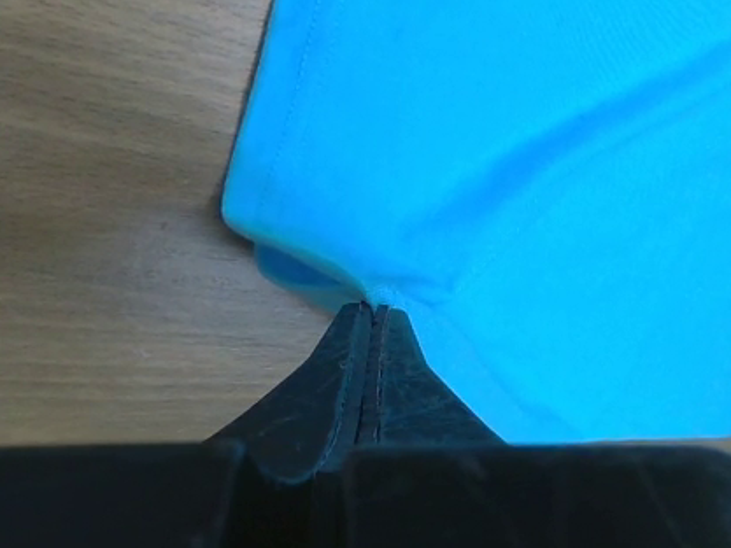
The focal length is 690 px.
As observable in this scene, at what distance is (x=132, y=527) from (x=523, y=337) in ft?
0.804

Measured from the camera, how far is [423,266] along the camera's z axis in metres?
0.227

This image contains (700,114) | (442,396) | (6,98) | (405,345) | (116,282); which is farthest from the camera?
(700,114)

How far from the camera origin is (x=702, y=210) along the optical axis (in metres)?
0.293

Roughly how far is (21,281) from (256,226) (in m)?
0.060

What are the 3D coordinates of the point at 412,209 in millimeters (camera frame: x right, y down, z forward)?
(15, -21, 219)

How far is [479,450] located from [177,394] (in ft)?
0.597

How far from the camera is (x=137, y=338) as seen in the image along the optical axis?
192 mm

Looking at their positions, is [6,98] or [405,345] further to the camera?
[6,98]

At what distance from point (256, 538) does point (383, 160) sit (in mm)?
170

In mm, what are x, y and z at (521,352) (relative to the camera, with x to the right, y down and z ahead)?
(62, 31, 270)

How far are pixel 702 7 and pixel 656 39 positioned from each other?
27 mm

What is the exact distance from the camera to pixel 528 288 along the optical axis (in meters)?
0.258

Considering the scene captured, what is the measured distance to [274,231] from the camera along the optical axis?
19.8 centimetres

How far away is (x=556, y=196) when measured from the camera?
246mm

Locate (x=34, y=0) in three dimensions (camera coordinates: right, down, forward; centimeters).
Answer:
(-7.4, -6.1, 15.3)

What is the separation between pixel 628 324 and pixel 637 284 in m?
0.019

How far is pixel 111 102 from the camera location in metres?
0.168

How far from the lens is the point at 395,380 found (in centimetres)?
10.0

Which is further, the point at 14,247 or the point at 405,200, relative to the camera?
the point at 405,200

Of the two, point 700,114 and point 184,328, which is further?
point 700,114

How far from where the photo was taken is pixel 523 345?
0.268 m

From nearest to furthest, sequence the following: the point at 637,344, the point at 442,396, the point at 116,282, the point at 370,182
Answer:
1. the point at 442,396
2. the point at 116,282
3. the point at 370,182
4. the point at 637,344
